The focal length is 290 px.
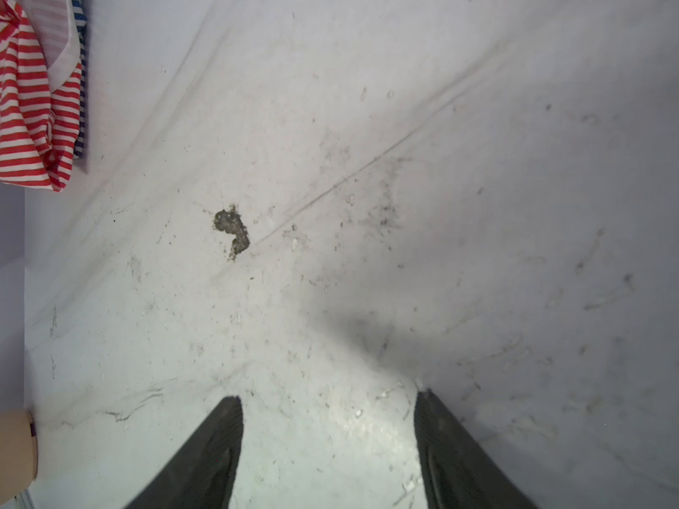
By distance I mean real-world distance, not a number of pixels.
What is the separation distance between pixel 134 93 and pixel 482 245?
26.0cm

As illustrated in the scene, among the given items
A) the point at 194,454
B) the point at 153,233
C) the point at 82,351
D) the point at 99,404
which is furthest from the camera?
the point at 82,351

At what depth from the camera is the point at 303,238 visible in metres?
0.126

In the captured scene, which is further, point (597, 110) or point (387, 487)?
point (387, 487)

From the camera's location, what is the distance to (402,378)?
0.104m

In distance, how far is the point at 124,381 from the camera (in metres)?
0.229

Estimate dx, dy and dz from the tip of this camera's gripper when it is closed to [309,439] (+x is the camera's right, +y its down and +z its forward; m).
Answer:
(-0.009, 0.027, 0.031)

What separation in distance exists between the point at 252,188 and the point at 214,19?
0.318 ft

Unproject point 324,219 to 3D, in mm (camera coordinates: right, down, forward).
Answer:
(-7, -14, 120)

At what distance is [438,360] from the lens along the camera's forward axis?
97 mm

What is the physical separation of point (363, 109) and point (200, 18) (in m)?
0.132

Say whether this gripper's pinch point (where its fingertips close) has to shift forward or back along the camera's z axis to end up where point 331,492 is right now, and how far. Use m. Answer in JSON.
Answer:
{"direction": "forward", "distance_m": 0.025}

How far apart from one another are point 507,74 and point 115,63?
0.967 ft

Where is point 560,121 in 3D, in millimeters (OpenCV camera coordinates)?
(59, -33, 79)

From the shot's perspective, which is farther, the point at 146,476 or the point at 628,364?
the point at 146,476

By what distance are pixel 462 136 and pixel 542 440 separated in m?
0.085

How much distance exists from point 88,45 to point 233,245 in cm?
28.1

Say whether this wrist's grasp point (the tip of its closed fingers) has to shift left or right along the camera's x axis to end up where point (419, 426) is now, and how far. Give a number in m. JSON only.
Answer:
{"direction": "right", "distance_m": 0.030}

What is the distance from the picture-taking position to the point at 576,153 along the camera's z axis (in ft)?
0.254

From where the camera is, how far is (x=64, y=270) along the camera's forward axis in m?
0.315

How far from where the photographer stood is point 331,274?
11.9 centimetres

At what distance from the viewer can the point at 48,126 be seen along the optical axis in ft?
0.791

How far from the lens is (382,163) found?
4.15 inches

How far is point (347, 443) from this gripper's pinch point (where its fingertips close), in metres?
0.031

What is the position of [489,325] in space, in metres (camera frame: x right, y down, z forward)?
(0.045, 0.020, 0.089)

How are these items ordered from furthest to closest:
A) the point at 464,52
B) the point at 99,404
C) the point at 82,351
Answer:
1. the point at 82,351
2. the point at 99,404
3. the point at 464,52

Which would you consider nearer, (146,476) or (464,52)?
(464,52)
